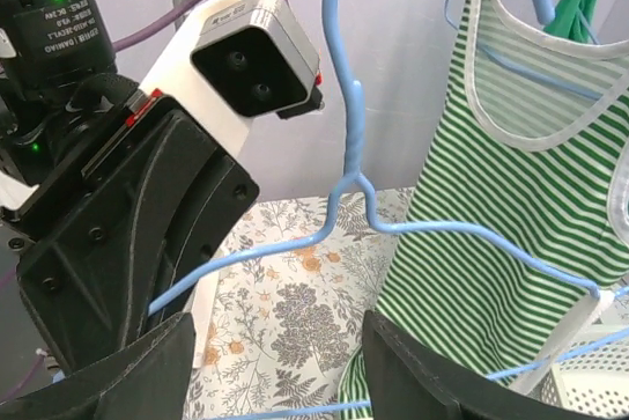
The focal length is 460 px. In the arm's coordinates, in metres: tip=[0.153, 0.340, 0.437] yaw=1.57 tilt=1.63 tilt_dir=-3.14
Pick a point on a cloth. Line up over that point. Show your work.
Cloth: pixel (532, 162)
Where the gripper would land: below the image
Error right in the image: about 0.238 m
Error up in the image: about 0.278 m
Image right, in the arm's axes = (cos(yaw), sin(yaw)) = (cos(1.57), sin(1.57)) = (0.001, 1.000)
Image up, in the arm's axes = (-sin(yaw), cos(yaw)) = (-1.000, 0.001)
Move = error right * image right + error up * image up = 0.238 * (0.001, 1.000) + 0.278 * (-1.000, 0.001) = (-0.278, 0.238) m
New position = tip + move = (0.153, 0.340) + (-0.278, 0.238) = (-0.125, 0.578) m
Distance to move = sqrt((-0.278)^2 + 0.238^2) = 0.366 m
Lined up before moving (within 0.02 m)? 0.366 >= 0.02, so no
